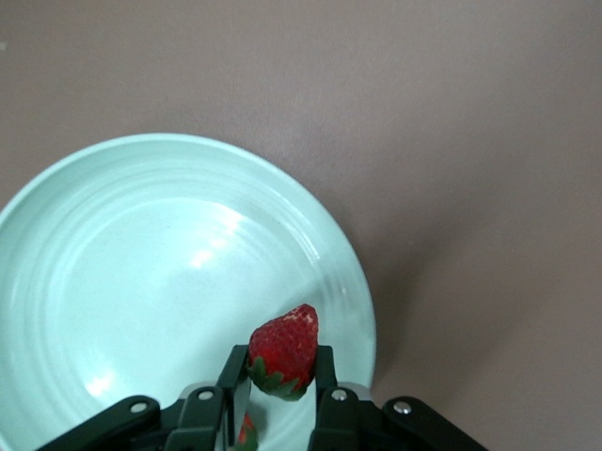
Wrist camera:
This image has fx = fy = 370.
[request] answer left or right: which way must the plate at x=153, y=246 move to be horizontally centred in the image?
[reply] Right
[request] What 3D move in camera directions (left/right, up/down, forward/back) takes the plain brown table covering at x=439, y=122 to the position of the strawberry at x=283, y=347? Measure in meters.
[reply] Left: 0.080 meters; down: 0.102 meters; back: 0.053 meters
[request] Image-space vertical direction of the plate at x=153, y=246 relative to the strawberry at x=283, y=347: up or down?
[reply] Up
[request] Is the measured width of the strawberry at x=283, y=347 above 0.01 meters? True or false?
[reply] True
